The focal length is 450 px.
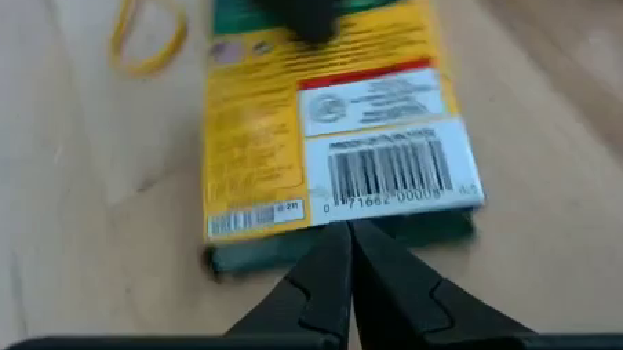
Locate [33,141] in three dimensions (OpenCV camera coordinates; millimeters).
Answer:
(-97, -12, 157)

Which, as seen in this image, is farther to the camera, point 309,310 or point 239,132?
point 239,132

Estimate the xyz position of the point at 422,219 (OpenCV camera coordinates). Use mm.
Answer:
(27, 11, 108)

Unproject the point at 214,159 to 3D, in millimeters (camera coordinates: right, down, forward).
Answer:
(-26, -4, 119)

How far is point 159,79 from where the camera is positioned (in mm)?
155

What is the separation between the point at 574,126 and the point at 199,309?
4.41 inches

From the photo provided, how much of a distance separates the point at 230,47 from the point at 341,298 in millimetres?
91

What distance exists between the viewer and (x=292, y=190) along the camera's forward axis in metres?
0.110

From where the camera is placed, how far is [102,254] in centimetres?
13.4

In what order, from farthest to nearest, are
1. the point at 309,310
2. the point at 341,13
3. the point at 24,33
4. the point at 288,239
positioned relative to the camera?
the point at 24,33 → the point at 341,13 → the point at 288,239 → the point at 309,310

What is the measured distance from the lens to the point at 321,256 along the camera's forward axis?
83 millimetres

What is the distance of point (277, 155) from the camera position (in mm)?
115

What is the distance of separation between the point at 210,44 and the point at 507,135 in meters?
0.090

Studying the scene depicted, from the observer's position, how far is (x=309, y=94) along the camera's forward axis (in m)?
0.121

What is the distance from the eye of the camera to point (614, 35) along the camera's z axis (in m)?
0.125

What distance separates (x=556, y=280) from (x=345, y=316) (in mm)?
68

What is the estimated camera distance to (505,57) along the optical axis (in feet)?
0.427

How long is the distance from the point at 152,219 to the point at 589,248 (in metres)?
0.118

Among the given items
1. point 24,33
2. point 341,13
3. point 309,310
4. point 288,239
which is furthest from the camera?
point 24,33

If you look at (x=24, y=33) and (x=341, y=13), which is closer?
(x=341, y=13)

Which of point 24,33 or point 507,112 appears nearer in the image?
point 507,112

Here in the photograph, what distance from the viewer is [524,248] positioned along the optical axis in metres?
0.110

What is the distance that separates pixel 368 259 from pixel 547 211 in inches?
2.21
